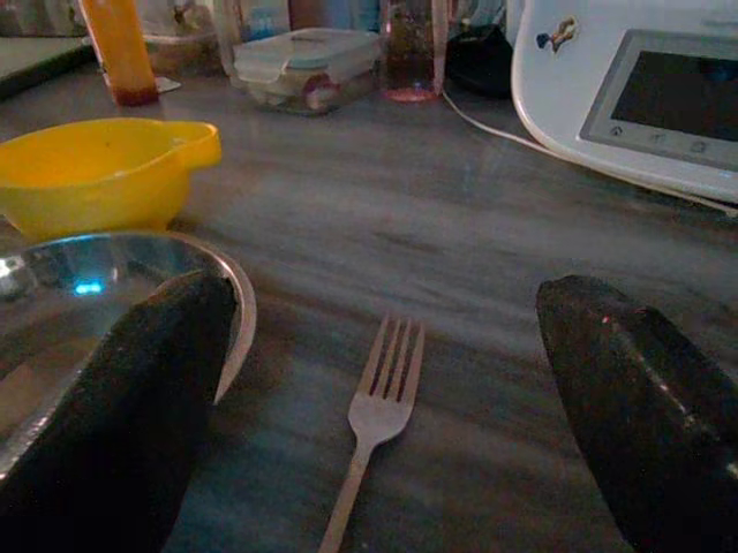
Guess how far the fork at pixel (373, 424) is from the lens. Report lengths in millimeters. roughly 162 mm
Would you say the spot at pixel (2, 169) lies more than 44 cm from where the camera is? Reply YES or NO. NO
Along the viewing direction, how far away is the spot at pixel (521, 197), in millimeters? roughly 308 mm
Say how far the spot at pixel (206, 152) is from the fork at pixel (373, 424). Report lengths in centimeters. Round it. roughly 18 cm
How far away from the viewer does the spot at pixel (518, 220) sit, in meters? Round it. roughly 0.28 m
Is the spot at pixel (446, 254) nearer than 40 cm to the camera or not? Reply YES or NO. YES
